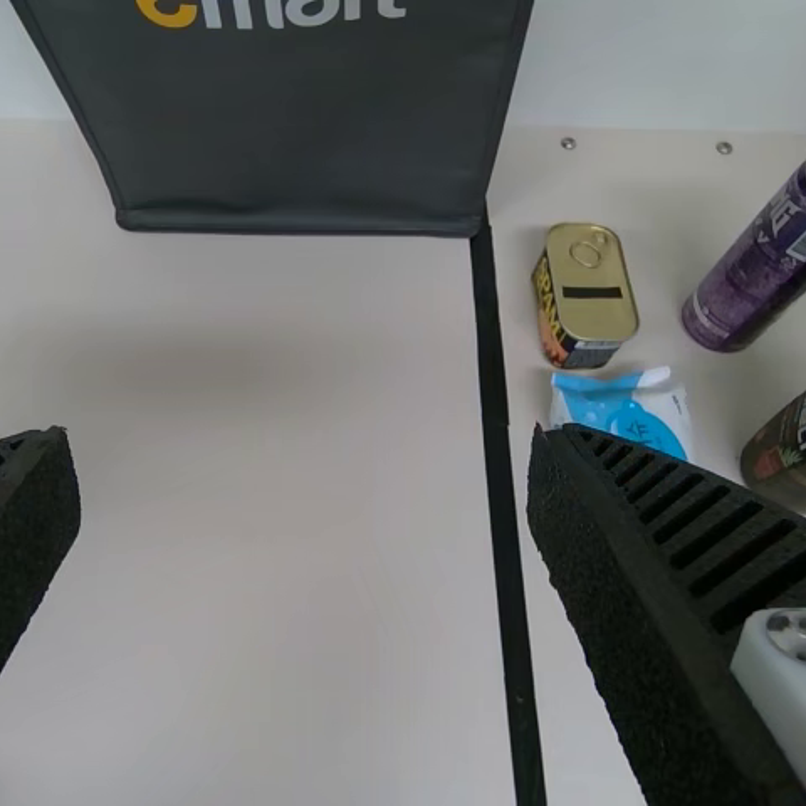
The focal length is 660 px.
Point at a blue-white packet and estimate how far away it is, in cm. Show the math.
Location: (642, 407)
Opposite edges: (551, 414), (687, 414)
Size in pixels = 687 - 551 = 136 px
Physical size ≈ 8.4 cm
Depth = focal length * physical size / size in pixels = 660 * 8.4 / 136 = 40.8 cm
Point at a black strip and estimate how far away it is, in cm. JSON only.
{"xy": [486, 293], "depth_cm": 52.1}
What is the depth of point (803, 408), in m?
0.398
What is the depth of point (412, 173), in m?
0.489
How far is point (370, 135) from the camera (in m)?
0.457
